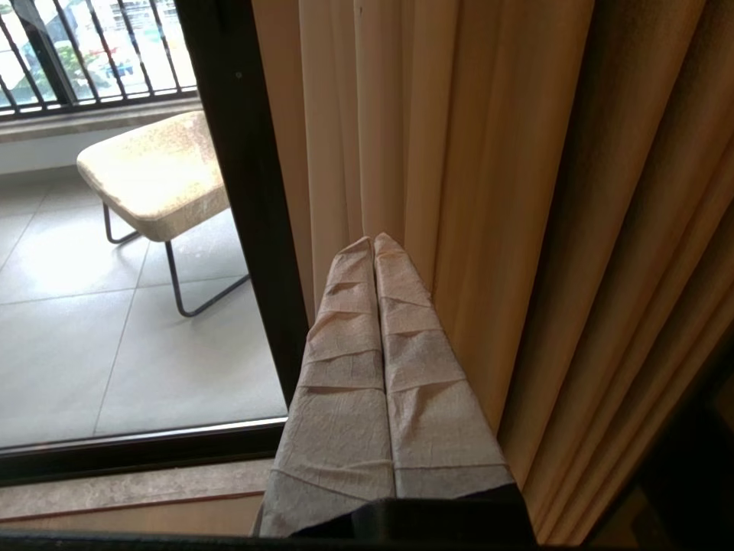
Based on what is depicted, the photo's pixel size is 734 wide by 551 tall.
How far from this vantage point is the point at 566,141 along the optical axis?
0.477m

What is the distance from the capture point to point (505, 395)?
65.6 centimetres

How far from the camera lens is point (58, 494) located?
1.139 metres

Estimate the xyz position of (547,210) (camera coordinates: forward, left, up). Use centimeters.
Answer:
(47.0, -16.6, 6.0)

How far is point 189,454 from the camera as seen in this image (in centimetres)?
119.8

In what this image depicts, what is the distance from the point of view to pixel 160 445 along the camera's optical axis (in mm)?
1186

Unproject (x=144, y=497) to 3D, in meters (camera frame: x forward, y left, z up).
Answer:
(1.134, 0.530, -0.526)

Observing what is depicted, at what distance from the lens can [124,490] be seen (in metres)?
1.142

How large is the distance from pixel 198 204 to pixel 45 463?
75.9cm

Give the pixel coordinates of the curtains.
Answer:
(527, 190)

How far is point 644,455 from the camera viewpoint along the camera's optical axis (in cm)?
75.9

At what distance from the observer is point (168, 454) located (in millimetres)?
1192
